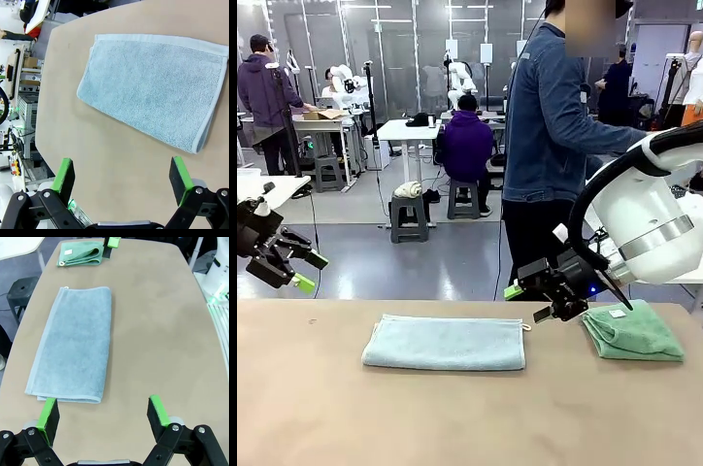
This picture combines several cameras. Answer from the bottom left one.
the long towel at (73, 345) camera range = 0.43 m.
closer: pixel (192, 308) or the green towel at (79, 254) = Pixel (192, 308).
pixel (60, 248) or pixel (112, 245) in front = Pixel (112, 245).
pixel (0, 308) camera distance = 1.65 m.
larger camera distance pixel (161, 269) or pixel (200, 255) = Pixel (200, 255).
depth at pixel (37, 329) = 0.45 m.
